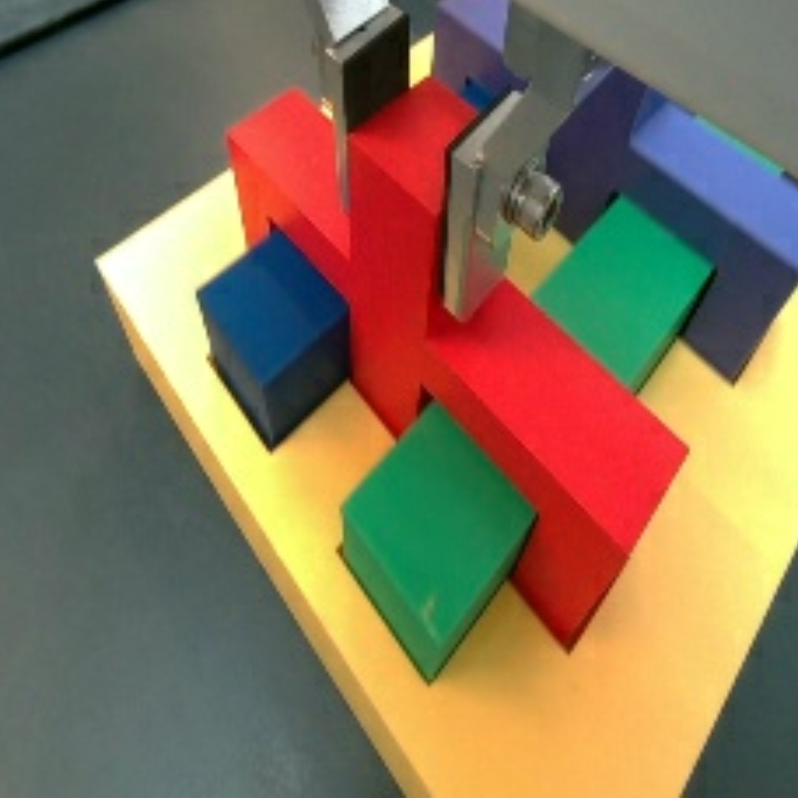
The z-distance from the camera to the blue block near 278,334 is 6.6 inches.
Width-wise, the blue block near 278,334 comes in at 1.7 inches.
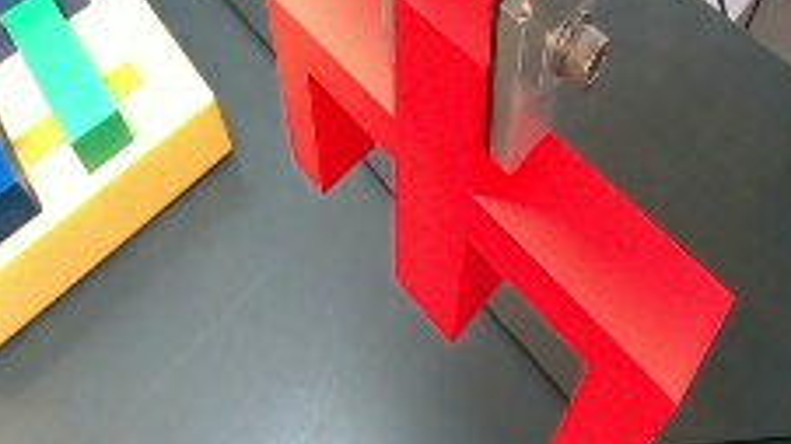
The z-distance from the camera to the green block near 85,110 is 15.4 inches.
